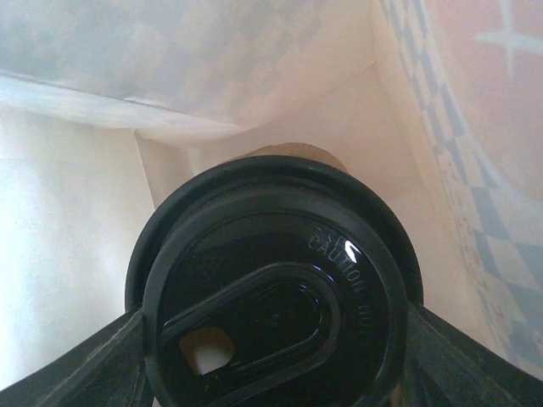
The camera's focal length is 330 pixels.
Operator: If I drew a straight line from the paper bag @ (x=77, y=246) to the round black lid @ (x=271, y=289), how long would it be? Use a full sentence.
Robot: The straight-line distance between the paper bag @ (x=77, y=246) and the round black lid @ (x=271, y=289) is 157 mm.
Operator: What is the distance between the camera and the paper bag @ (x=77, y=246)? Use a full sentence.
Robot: The camera's distance to the paper bag @ (x=77, y=246) comes out to 199 mm.
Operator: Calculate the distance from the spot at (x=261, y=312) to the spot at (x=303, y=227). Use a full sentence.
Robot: The real-world distance between the spot at (x=261, y=312) and the spot at (x=303, y=227) is approximately 27 mm.
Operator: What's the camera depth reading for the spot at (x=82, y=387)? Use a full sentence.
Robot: Looking through the camera, the spot at (x=82, y=387) is about 63 mm away.
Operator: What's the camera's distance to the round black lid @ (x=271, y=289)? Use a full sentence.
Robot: The depth of the round black lid @ (x=271, y=289) is 93 mm.
